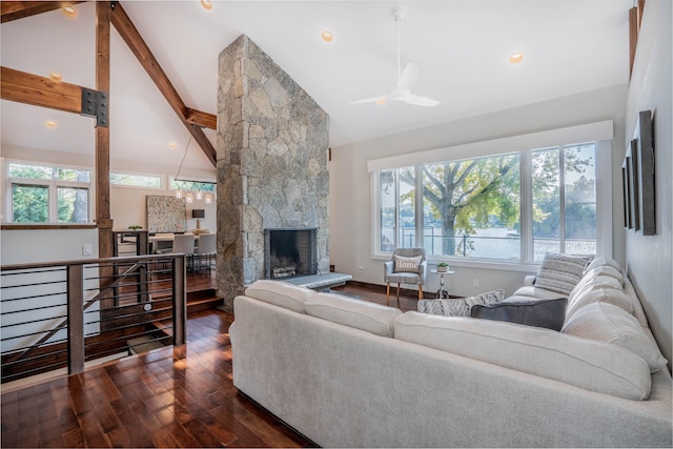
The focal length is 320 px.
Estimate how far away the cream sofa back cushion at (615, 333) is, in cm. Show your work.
Edge pixels: (567, 320), (667, 364)
Actual size ≈ 37.5 cm
Apparent size = sqrt((667 - 567)^2 + (364 - 320)^2) = 109 px
Distance = focal length * actual size / apparent size = 320 * 37.5 / 109 = 110.1 cm
